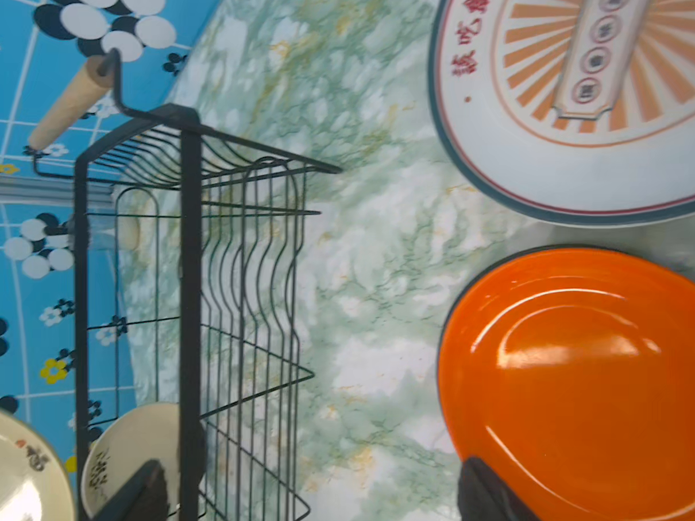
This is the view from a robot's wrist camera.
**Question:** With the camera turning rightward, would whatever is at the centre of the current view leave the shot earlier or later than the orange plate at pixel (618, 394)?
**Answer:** Earlier.

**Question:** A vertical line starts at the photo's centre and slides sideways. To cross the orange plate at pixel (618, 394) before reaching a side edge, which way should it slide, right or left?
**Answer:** Right.

